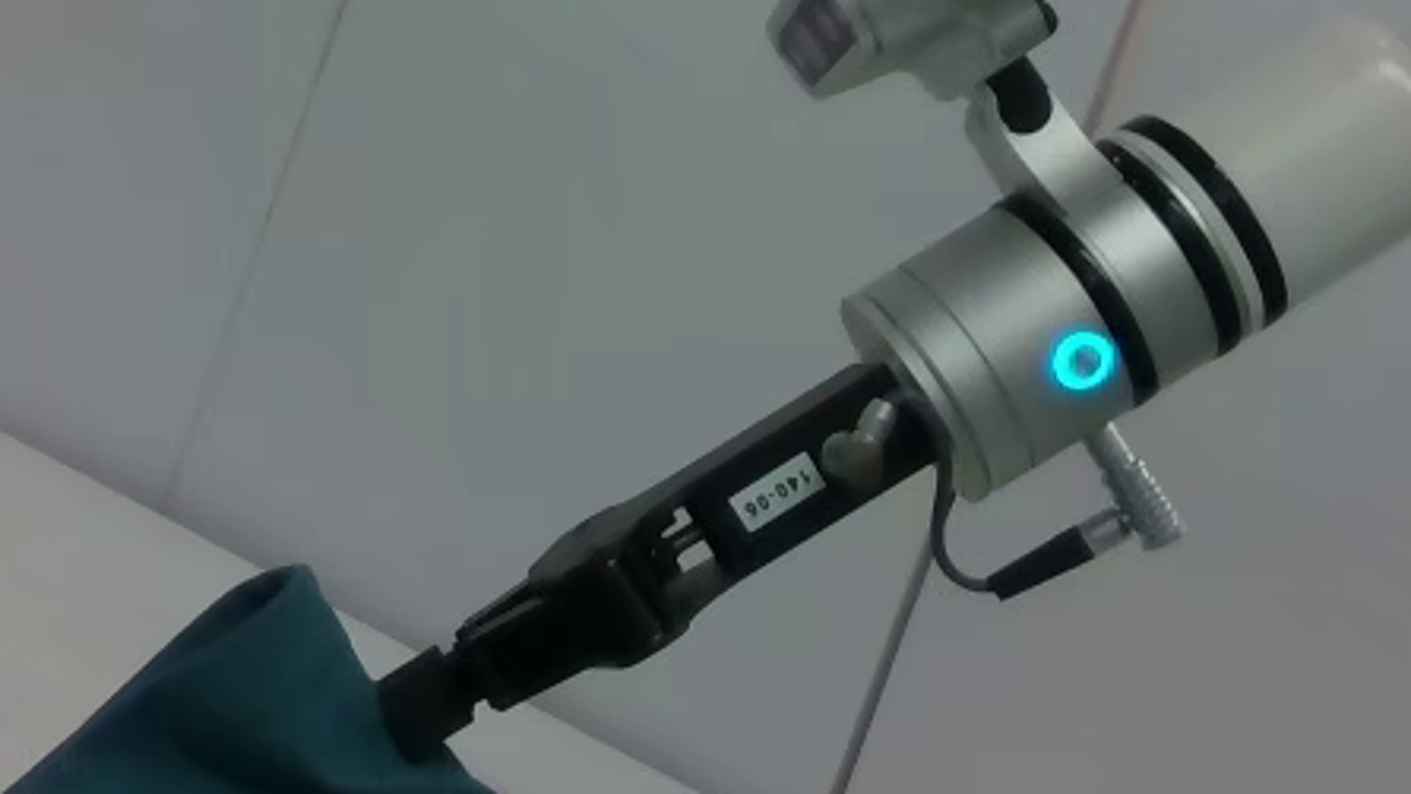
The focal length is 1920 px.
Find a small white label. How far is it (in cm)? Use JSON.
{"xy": [795, 479], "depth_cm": 48.0}
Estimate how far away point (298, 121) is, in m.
1.044
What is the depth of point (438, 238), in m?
0.997
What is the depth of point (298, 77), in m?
1.046
